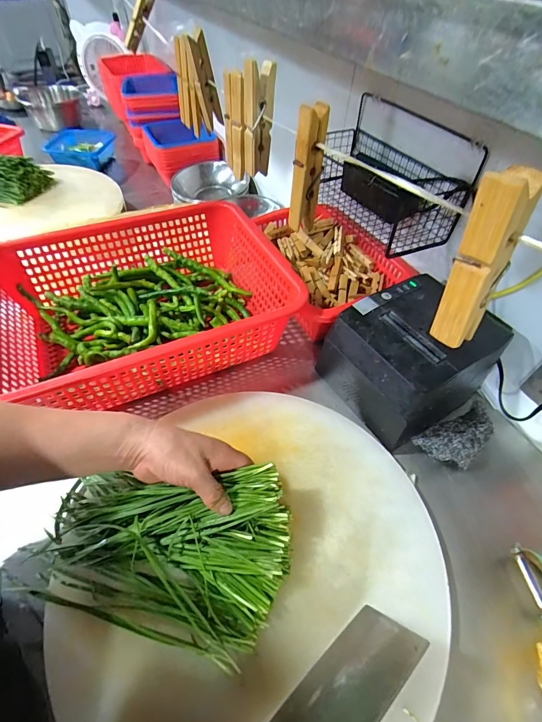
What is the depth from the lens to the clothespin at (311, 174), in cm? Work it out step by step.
Opposite edges: (315, 103), (298, 230)
Physical span parallel to the image plane ≈ 6.8 cm
Apparent span = √((315 - 298)² + (230 - 103)²) = 128 px
Focal length ≈ 360 px
Depth = focal length × physical span / apparent span = 360 × 6.8 / 128 = 19.1 cm
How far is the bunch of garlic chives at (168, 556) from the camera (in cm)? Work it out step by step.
Opposite edges: (13, 582), (283, 582)
Physical span parallel to the image plane ≈ 24.6 cm
Apparent span = 283 - 13 = 270 px
Depth = focal length × physical span / apparent span = 360 × 24.6 / 270 = 32.8 cm
